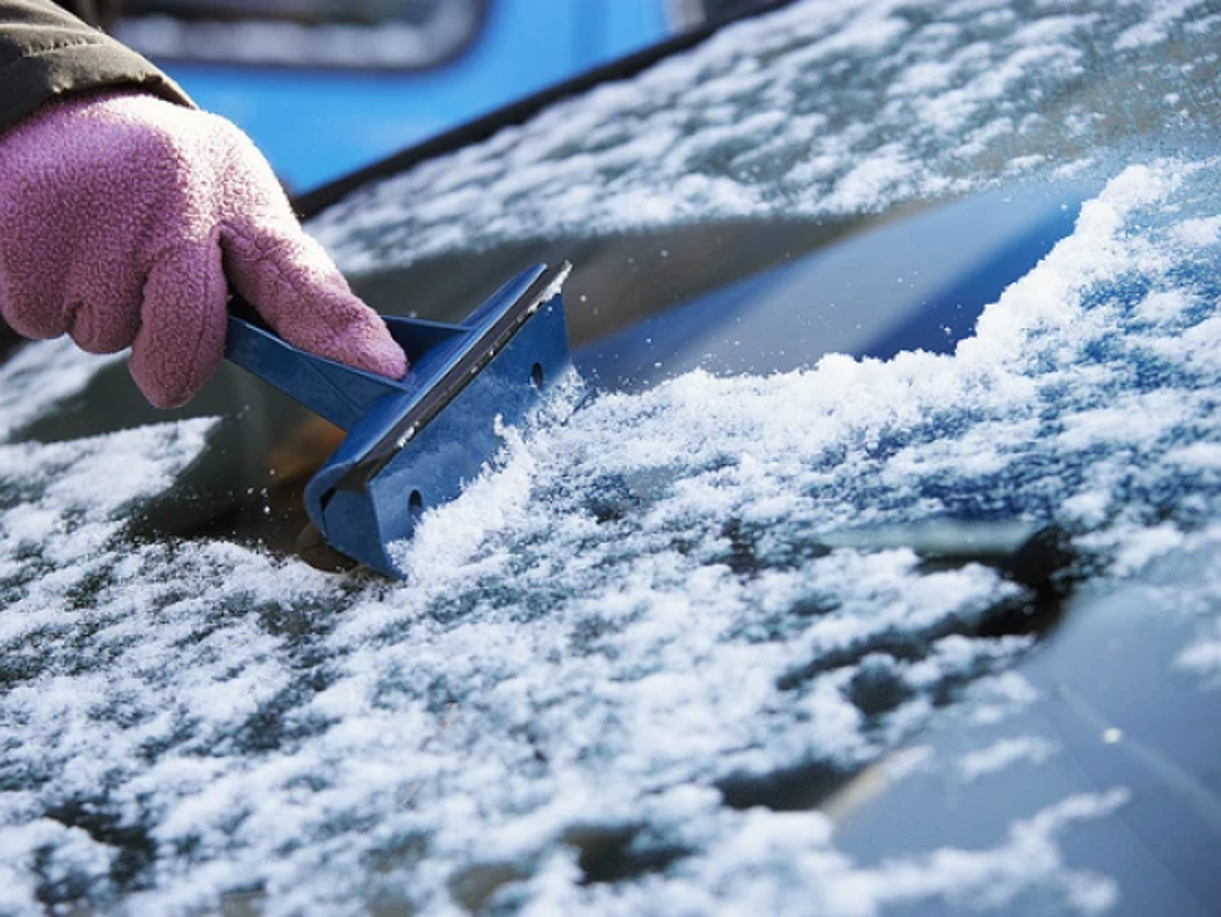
The camera sees point (1073, 664) at a depth of 46.2 centimeters.
The camera sees the pink fleece glove located at (153, 243) at a depth of 60.2 centimeters.
Between point (396, 782) and the blue ice scraper located at (417, 409), the one lying at greater depth is the blue ice scraper located at (417, 409).
Point (1108, 563) lies at roughly 48.9 centimeters from the camera.
The picture puts point (1130, 563) at a depth of 48.7 centimeters.
The Euclidean distance from the blue ice scraper located at (417, 409) to the pink fleece glove located at (153, 243) measures 10.9 centimeters.
Point (396, 782) and point (1130, 563) sit about 20.3 centimeters from each other.
The real-world distance between point (1073, 664) and point (1108, 563) is approximately 4.0 centimeters.
